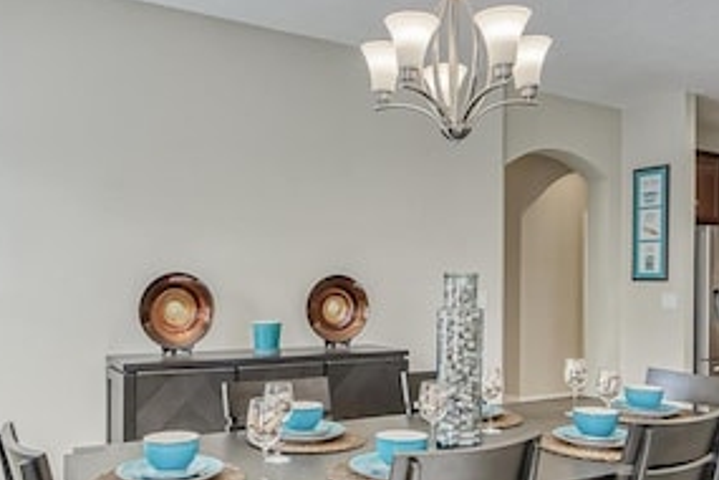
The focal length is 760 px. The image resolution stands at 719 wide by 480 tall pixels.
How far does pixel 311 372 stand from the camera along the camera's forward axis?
4114 mm

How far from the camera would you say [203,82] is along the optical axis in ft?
14.5

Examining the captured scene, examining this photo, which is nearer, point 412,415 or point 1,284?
point 412,415

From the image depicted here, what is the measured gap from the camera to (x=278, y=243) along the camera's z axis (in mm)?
4630

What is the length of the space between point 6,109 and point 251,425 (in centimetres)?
257

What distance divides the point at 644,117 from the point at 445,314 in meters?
4.70

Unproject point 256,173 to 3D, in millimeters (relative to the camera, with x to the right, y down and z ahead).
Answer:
(-616, -389, 4586)

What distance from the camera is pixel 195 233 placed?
14.3 ft

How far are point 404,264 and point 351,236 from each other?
449mm

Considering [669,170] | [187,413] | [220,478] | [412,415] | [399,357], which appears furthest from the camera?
[669,170]

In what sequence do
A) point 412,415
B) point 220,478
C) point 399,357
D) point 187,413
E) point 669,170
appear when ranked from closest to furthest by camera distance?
point 220,478 < point 412,415 < point 187,413 < point 399,357 < point 669,170

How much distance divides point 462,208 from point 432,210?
266 mm

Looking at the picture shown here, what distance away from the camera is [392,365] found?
4.42 metres

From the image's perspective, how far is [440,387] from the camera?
229 centimetres

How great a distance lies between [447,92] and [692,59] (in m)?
3.07

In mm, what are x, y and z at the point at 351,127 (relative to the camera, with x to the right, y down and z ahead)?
(-48, -712, 4976)

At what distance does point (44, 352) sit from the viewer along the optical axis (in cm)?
390

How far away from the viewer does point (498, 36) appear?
2602 mm

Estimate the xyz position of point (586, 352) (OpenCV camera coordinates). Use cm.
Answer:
(204, 102, 679)

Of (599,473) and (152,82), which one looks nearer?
(599,473)

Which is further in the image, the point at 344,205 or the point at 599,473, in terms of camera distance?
the point at 344,205

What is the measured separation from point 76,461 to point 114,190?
2.17 m

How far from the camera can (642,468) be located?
1987mm
